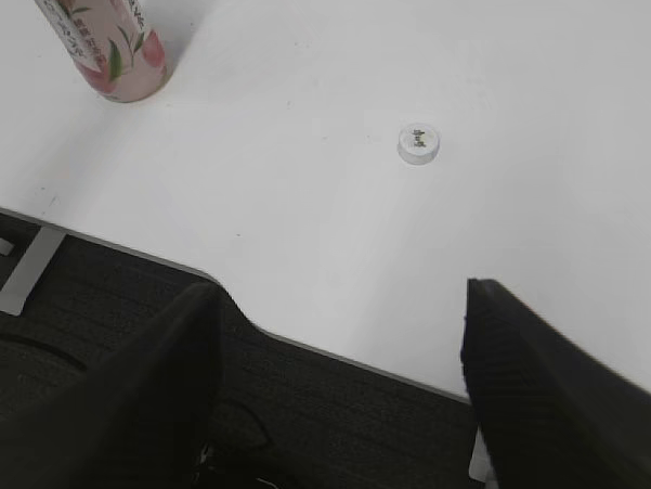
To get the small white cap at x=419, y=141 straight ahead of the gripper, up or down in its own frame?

down

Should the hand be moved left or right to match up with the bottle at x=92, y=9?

left

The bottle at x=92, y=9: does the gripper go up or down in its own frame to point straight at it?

up

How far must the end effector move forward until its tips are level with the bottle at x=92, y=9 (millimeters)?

270

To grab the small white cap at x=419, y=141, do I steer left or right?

right

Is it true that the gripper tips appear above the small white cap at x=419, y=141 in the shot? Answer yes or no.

No.

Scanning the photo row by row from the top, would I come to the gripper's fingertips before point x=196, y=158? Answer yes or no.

No.

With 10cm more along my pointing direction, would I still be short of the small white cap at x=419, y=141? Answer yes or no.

Yes.

